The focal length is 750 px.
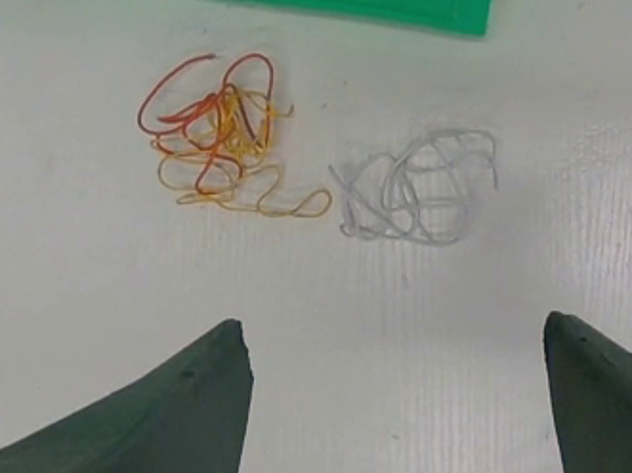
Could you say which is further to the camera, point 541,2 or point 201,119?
point 201,119

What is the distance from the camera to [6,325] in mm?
449

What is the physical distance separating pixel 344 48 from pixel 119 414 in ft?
1.049

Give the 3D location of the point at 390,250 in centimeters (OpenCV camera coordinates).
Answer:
(4.0, 0.8, 39.1)

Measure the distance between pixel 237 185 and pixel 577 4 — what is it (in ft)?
0.656

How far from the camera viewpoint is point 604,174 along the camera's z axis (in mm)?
362

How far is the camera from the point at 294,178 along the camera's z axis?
1.319ft

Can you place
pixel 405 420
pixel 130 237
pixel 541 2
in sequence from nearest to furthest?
1. pixel 541 2
2. pixel 405 420
3. pixel 130 237

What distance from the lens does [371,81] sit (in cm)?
38.9

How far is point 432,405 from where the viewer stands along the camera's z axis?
1.280 feet

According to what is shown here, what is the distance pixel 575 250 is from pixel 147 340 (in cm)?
23.8

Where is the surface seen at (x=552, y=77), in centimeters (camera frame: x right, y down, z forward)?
(11.9, -8.1, 36.6)

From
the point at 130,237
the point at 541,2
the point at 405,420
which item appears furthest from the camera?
the point at 130,237

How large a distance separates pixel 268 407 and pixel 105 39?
0.724ft

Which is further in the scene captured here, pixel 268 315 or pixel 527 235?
pixel 268 315

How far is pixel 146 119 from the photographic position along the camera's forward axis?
1.381ft

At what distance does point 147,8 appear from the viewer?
0.417m

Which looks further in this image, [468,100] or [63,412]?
[63,412]

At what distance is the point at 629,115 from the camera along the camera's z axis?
1.172 ft

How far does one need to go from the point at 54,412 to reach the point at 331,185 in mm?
209

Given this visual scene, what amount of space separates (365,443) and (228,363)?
0.939ft

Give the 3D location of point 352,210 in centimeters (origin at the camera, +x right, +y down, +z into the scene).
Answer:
(2.0, -1.4, 39.5)

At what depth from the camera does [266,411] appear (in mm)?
413
